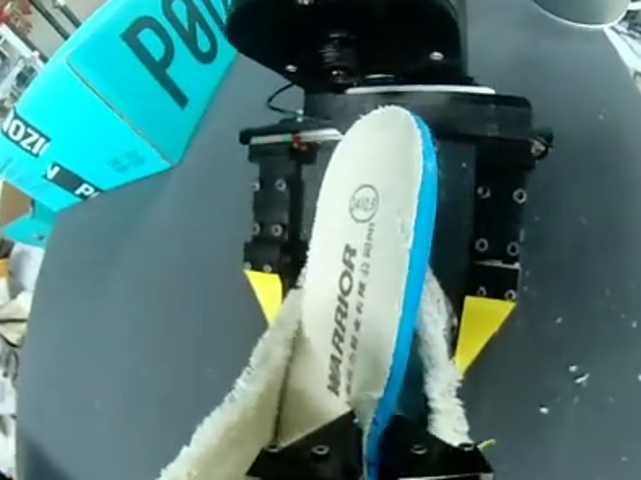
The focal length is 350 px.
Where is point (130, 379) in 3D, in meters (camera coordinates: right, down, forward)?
(-0.143, 0.095, 0.210)

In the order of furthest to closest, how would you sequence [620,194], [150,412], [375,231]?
[150,412] > [620,194] > [375,231]

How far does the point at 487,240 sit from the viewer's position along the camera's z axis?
4.66 inches

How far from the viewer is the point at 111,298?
0.252 metres

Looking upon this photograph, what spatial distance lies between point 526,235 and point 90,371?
1.103 ft

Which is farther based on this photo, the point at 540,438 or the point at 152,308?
the point at 152,308

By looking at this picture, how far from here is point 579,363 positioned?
0.124m

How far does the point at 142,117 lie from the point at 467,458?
31.0cm

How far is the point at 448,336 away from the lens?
0.390ft

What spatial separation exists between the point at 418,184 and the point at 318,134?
7.6 centimetres

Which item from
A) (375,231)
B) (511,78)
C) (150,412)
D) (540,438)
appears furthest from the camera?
(511,78)

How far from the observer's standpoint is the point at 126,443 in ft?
0.623

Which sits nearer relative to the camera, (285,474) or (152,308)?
(285,474)

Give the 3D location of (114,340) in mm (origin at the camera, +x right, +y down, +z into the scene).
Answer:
(-168, 72, 232)

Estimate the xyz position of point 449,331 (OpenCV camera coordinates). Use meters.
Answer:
(0.050, 0.035, 0.123)

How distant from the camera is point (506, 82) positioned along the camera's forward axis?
0.711ft

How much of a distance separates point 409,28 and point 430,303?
0.094 metres

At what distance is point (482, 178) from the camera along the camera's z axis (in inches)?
4.74

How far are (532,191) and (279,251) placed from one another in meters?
0.146

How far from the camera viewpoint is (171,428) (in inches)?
7.19

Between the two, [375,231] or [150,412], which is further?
[150,412]

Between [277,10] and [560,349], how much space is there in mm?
181

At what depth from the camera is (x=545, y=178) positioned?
0.568ft
